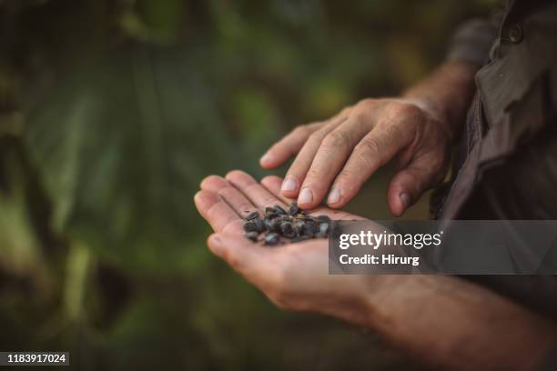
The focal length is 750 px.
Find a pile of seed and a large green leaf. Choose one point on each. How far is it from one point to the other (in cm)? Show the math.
Pile of seed: pixel (285, 225), depth ≈ 59.7 cm
Large green leaf: pixel (129, 152), depth ≈ 80.5 cm
Gap in the image plane ≈ 17.7 cm
Depth gap = 80.5 − 59.7 = 20.8 cm
Straight-line distance = √(gap in the image plane² + depth gap²) = √(17.7² + 20.8²) = 27.3 cm
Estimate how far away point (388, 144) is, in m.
0.64
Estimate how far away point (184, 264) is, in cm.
79.2
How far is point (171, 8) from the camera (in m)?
0.83
